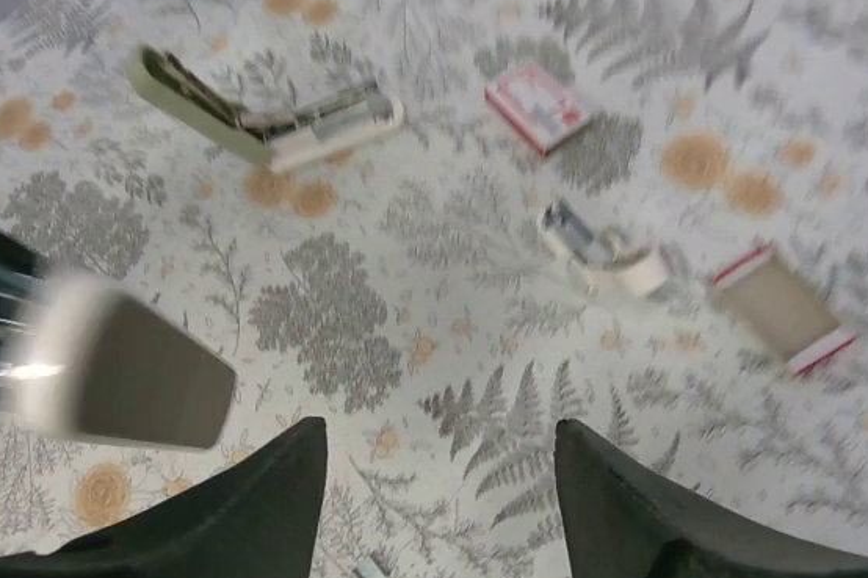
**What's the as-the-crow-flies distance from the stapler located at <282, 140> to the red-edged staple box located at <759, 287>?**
31.5 centimetres

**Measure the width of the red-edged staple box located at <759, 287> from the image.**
4.0 centimetres

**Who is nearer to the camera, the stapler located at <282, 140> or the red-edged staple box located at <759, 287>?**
the red-edged staple box

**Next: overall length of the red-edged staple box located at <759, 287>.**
6.9 centimetres

